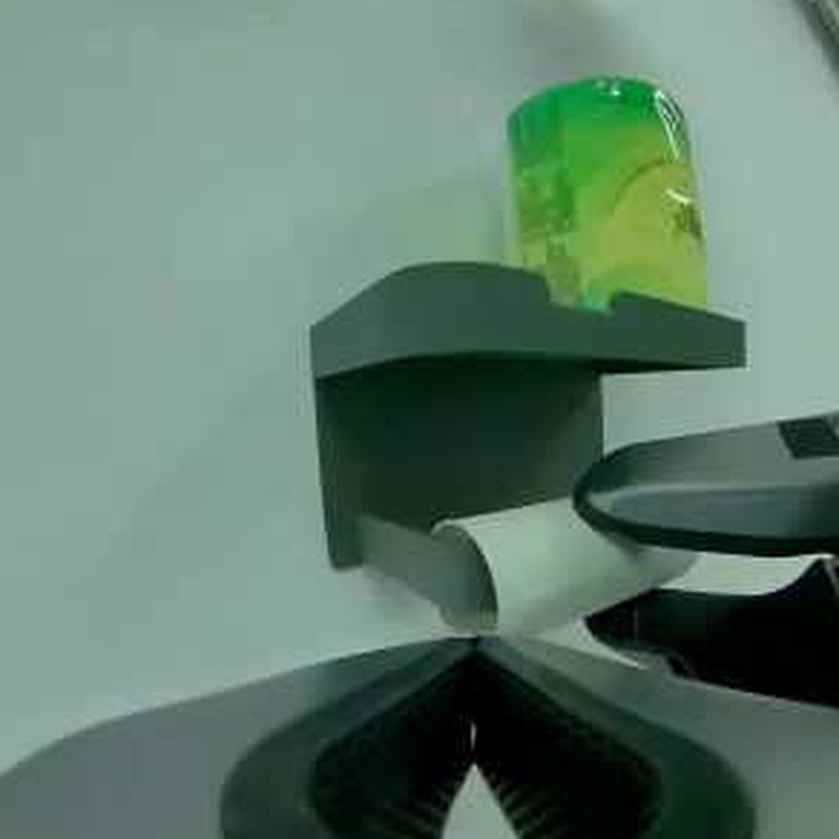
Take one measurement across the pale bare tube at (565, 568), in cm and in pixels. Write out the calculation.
Physical size ≈ 3.5 cm
Edge pixels: (554, 504), (575, 620)
Size in pixels = √((575 − 554)² + (620 − 504)²) = 118 px
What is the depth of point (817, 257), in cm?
54.5
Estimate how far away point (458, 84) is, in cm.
19.0
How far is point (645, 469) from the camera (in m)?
0.115
